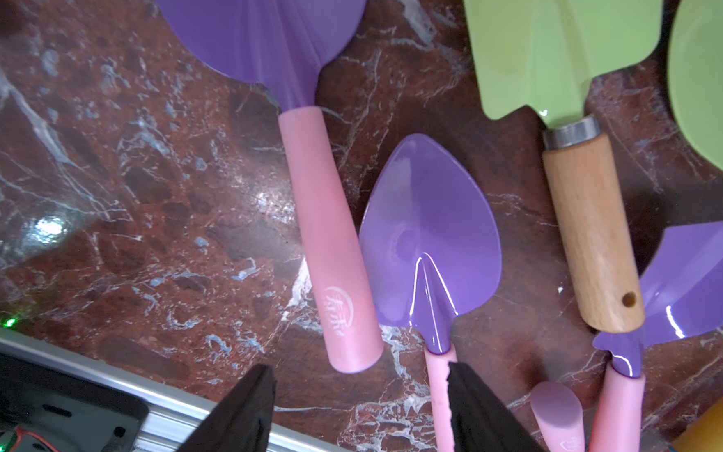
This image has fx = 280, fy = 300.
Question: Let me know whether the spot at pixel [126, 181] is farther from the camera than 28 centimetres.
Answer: no

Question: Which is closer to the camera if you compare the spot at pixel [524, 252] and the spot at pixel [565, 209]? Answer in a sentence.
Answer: That's the spot at pixel [565, 209].

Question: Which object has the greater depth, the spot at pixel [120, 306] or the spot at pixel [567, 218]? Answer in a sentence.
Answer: The spot at pixel [120, 306] is farther.

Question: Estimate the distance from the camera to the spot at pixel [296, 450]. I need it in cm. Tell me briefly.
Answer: About 20.4 centimetres from the camera.

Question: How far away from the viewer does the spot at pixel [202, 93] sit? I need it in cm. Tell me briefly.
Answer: Depth: 10.8 centimetres.

